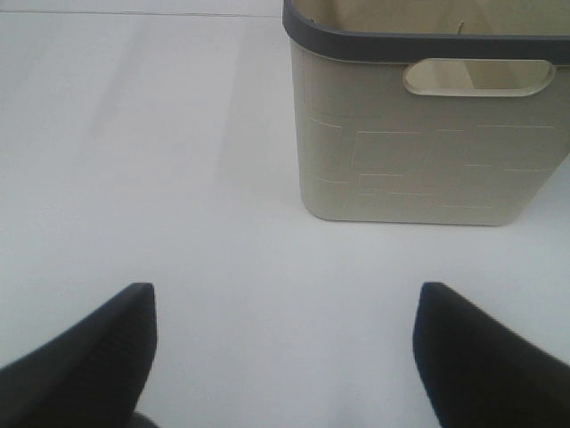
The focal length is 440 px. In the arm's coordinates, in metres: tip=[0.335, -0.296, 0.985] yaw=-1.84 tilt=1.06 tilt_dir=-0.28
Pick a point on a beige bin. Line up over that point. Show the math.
Beige bin: pixel (427, 170)
Spot straight below the gripper: below the image
Offset right in the image ~ 0.125 m
Offset up in the image ~ 0.196 m
Image right, in the arm's axes = (cos(yaw), sin(yaw)) = (cos(-1.84), sin(-1.84)) = (-0.266, -0.964)
Image up, in the arm's axes = (-sin(yaw), cos(yaw)) = (0.964, -0.266)
Move = offset right * image right + offset up * image up = 0.125 * (-0.266, -0.964) + 0.196 * (0.964, -0.266) = (0.156, -0.173) m
Target = tip + move = (0.335, -0.296) + (0.156, -0.173) = (0.491, -0.469) m
Length of the move = sqrt(0.156**2 + (-0.173)**2) = 0.233 m
Lined up to begin with (within 0.02 m)? 0.233 >= 0.02, so no
